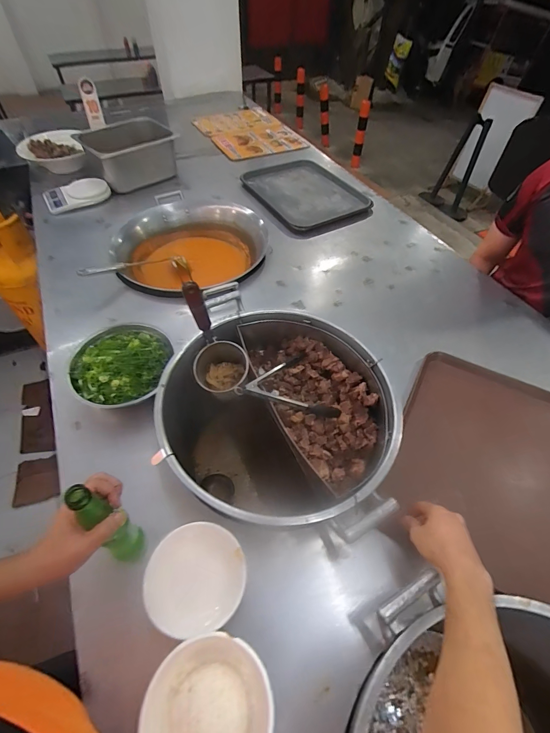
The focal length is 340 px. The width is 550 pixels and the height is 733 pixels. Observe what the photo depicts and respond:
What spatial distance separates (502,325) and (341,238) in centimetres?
56.1

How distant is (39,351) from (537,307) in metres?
2.624

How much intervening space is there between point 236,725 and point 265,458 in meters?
0.541

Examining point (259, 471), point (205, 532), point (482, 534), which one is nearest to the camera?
point (205, 532)

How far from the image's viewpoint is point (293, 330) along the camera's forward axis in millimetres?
869

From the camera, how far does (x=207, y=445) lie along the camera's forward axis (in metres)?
0.932

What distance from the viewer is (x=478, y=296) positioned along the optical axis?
985 mm

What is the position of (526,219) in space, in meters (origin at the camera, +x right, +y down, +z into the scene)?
(0.744, -0.433, 1.010)

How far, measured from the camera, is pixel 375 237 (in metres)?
1.159

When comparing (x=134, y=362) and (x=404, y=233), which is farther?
(x=404, y=233)

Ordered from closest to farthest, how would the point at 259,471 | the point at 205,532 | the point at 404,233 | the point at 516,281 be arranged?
the point at 205,532 < the point at 259,471 < the point at 516,281 < the point at 404,233

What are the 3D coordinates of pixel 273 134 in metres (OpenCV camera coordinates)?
(-0.009, -1.207, 1.779)

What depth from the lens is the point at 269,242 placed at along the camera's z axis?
1.114m

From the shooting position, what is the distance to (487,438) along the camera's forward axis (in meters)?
0.778

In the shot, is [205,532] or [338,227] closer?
[205,532]

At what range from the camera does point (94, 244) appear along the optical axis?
1.149m

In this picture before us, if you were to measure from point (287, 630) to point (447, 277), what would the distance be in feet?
3.230

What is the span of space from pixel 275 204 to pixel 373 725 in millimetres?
1391

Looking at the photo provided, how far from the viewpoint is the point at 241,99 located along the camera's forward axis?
7.636 feet

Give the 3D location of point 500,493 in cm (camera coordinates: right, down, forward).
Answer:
(48.7, 27.4, 73.8)

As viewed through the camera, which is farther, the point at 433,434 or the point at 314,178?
the point at 314,178

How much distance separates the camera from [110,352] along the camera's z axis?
0.778 meters

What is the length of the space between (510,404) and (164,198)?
4.339ft
